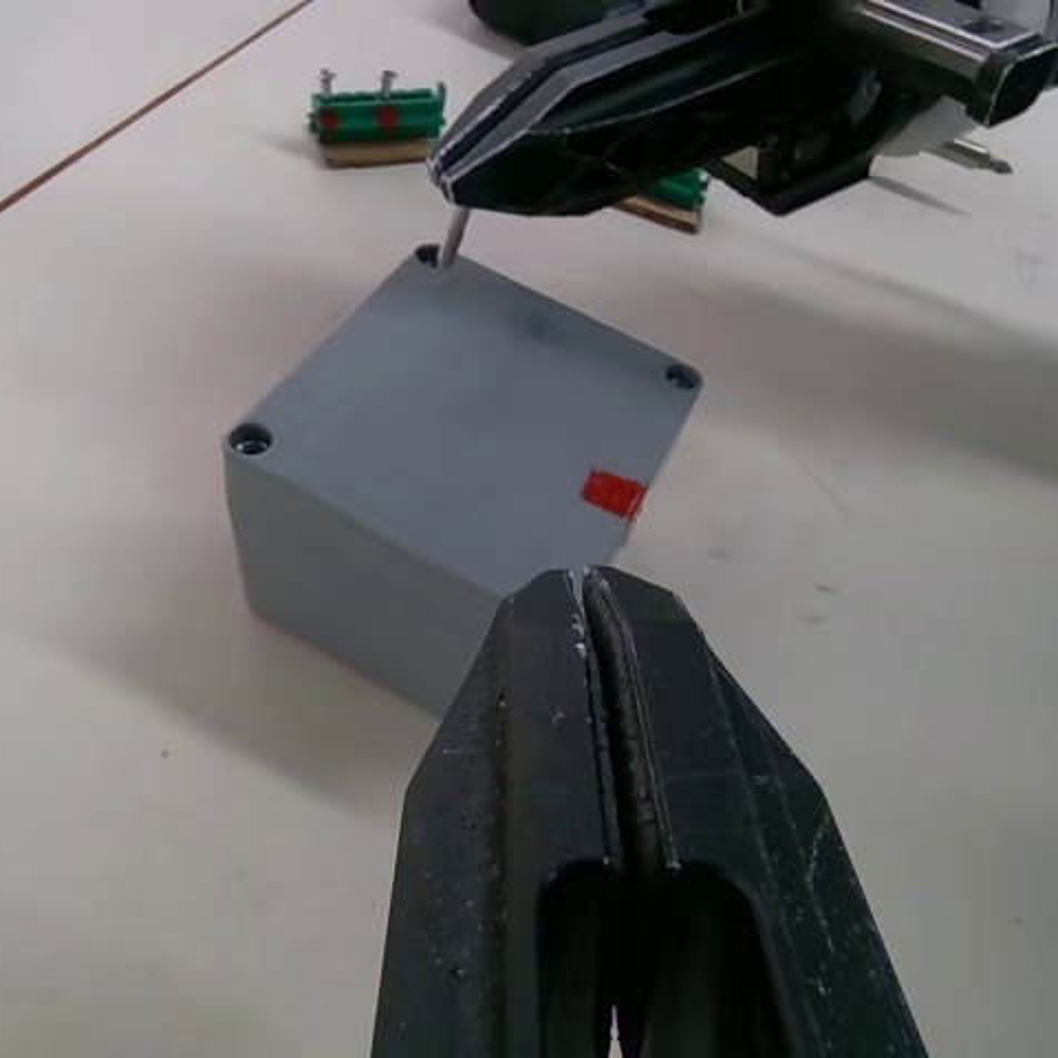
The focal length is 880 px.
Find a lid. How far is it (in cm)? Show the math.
Pixel: (472, 384)
Edges: (324, 341), (640, 506)
Size in pixels = sqrt((640 - 324)^2 + (506 - 341)^2) = 356 px
Real size: about 6.9 cm
Distance from the camera = focal length * real size / size in pixels = 880 * 6.9 / 356 = 17.1 cm
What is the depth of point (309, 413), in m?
0.160
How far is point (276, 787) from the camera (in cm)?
17.4
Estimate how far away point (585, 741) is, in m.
0.066
